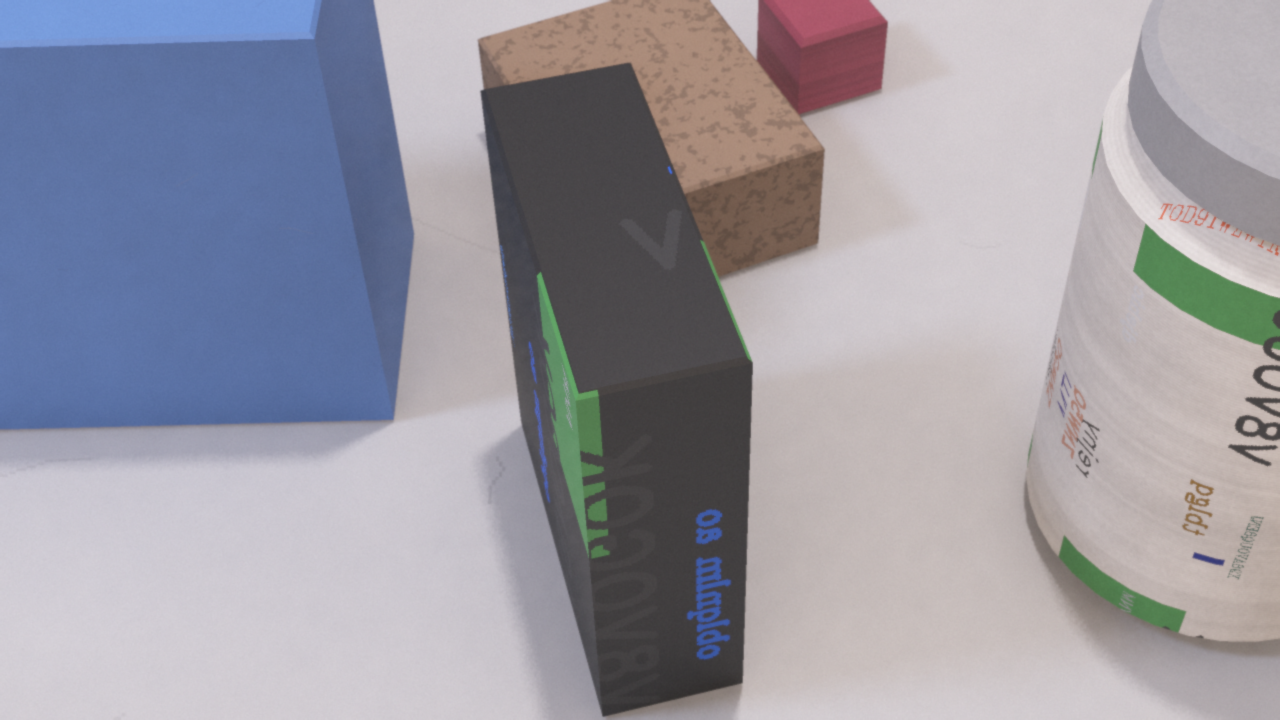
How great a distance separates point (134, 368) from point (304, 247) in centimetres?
5.0

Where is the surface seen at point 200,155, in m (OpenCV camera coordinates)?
(-0.075, -0.035, 0.298)

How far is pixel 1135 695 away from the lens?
1.001 ft

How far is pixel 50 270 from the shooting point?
318 millimetres

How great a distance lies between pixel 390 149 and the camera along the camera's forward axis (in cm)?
35.5

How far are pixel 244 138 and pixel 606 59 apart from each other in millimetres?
109

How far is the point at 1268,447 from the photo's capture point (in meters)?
0.266

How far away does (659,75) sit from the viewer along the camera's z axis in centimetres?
37.7

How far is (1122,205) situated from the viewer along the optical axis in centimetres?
26.0

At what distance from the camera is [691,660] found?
0.298 m

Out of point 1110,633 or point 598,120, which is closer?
point 598,120

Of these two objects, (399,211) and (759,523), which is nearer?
(759,523)

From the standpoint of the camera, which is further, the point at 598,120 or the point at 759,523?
the point at 759,523

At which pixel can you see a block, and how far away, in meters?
[821,49], 0.397 meters

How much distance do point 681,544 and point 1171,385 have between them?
0.080 meters

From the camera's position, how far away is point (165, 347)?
33.4 centimetres

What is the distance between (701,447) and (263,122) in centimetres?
9.7

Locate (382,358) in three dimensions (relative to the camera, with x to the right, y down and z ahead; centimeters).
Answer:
(-5.0, 0.0, 33.9)
